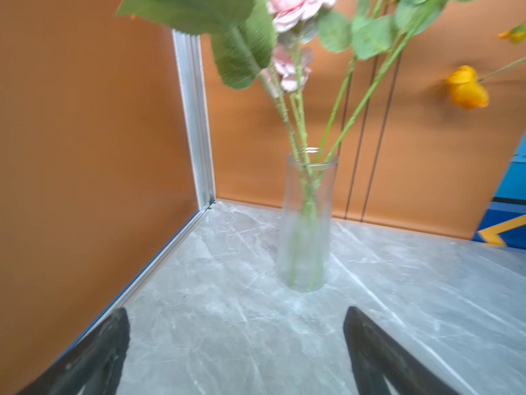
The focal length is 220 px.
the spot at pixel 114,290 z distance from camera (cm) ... 37.4
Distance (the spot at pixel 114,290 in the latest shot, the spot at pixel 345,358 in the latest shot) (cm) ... 38.0
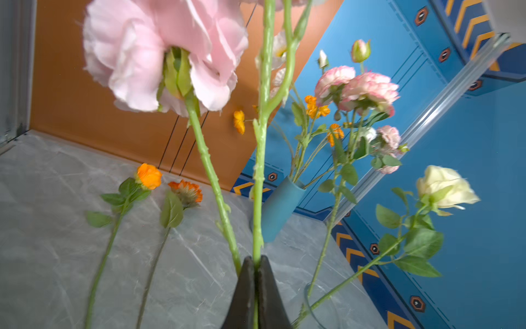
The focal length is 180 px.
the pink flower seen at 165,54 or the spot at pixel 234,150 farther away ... spot at pixel 234,150
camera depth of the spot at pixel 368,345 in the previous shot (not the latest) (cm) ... 8.7
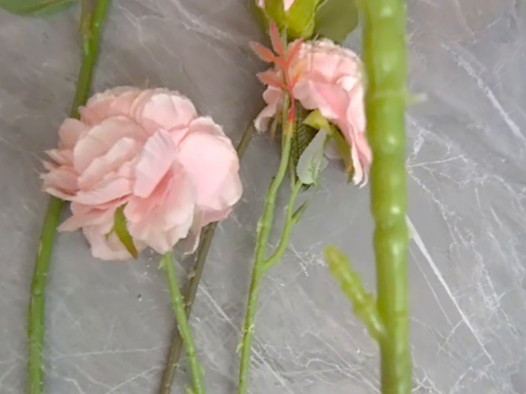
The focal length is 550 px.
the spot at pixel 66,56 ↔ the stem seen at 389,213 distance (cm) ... 25.3
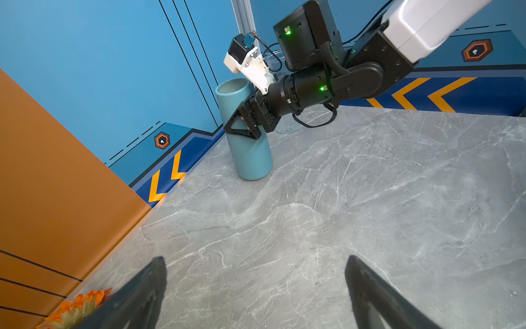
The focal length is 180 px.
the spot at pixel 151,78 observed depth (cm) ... 46.9
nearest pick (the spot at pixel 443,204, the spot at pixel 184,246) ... spot at pixel 443,204
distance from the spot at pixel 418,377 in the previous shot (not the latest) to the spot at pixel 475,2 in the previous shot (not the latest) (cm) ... 26.5
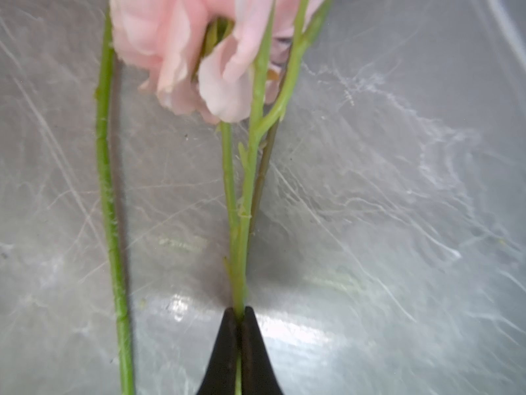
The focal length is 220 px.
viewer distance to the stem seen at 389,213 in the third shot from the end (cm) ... 7.9
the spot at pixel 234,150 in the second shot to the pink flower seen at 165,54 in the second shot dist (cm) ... 59.2
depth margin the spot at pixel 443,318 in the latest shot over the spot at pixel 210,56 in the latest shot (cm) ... 5.4
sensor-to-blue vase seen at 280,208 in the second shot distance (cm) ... 56.1
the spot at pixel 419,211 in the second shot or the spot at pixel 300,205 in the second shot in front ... spot at pixel 419,211 in the second shot
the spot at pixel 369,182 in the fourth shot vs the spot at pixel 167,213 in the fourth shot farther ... spot at pixel 167,213 in the fourth shot
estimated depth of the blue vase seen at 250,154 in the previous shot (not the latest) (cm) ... 42.0
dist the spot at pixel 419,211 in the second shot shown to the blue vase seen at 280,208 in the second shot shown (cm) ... 32.5
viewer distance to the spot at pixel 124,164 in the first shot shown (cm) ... 36.3
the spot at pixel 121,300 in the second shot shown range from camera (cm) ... 31.6
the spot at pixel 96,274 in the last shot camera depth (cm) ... 11.0
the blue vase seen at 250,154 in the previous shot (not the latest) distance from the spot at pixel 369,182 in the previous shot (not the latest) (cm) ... 25.9
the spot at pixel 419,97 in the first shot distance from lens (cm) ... 42.9
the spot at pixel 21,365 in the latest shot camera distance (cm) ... 11.2
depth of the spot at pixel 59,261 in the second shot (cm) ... 31.2
